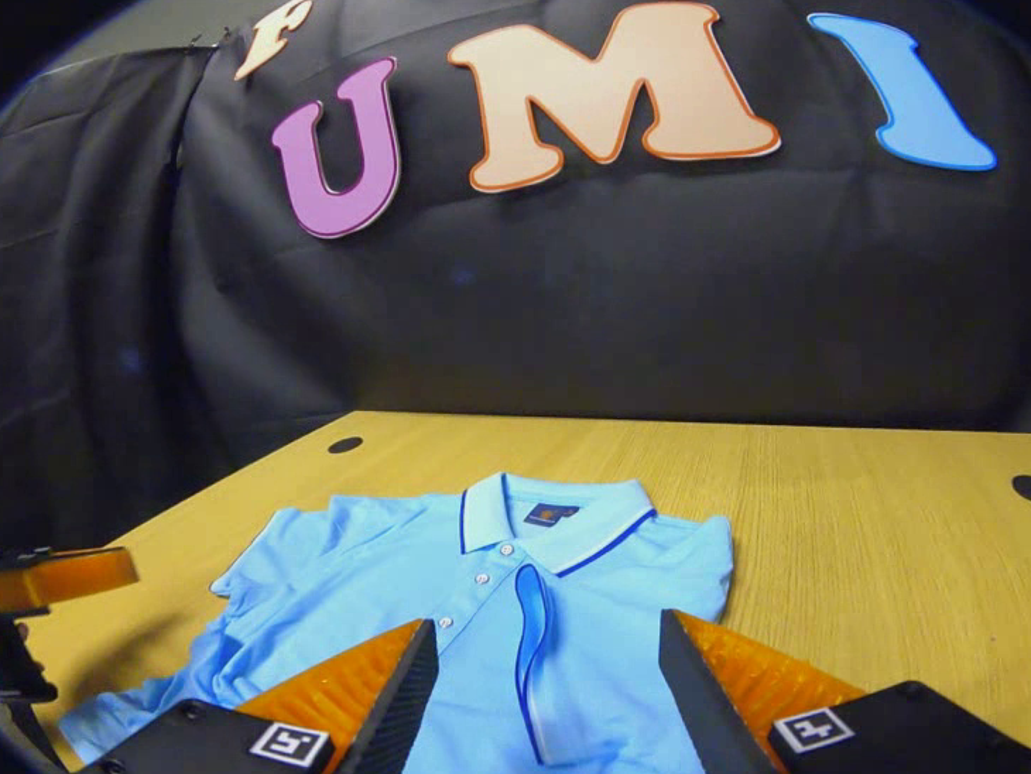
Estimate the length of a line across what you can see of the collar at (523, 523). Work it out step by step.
Actual span ≈ 14.4 cm
Opposite edges: (461, 520), (632, 530)
Apparent span = √((632 − 461)² + (530 − 520)²) = 171 px
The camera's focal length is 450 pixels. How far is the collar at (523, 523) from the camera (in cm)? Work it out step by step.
Depth = focal length × actual span / apparent span = 450 × 14.4 / 171 = 37.9 cm
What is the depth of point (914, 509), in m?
0.29
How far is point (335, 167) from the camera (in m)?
0.51
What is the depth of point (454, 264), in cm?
54.6
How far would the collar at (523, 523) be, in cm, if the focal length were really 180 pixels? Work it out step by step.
Depth = focal length × actual span / apparent span = 180 × 14.4 / 171 = 15.2 cm
